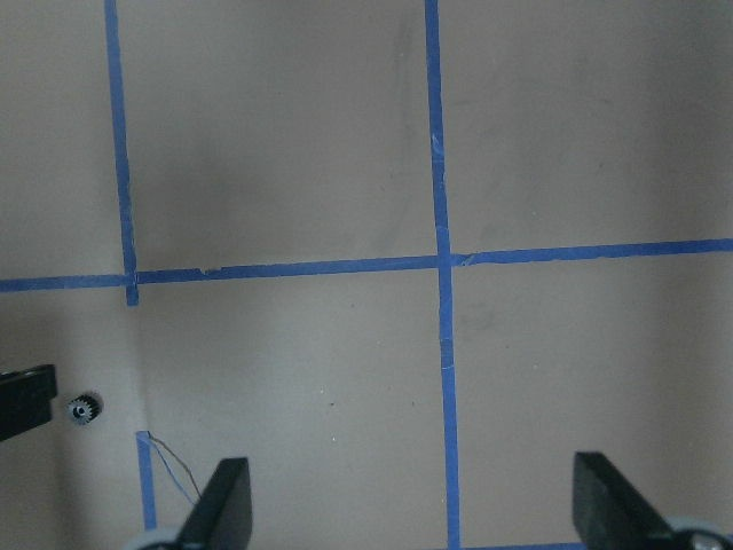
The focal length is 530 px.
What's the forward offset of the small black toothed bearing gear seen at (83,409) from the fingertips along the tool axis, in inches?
10.2 inches.
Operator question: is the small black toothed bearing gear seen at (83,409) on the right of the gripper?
No.
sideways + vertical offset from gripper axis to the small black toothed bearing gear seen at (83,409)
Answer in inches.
Left by 9.5 inches, down by 2.9 inches.
